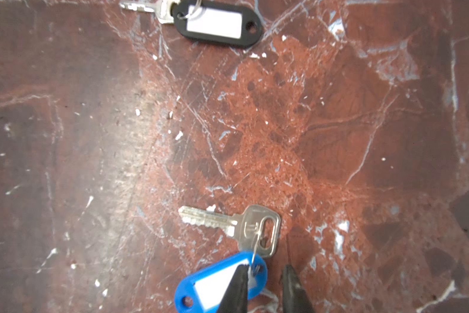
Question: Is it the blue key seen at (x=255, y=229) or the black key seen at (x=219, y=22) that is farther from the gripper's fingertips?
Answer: The black key.

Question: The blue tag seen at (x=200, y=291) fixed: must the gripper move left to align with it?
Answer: Yes.

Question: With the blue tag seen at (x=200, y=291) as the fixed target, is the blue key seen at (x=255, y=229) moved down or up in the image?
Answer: Down.

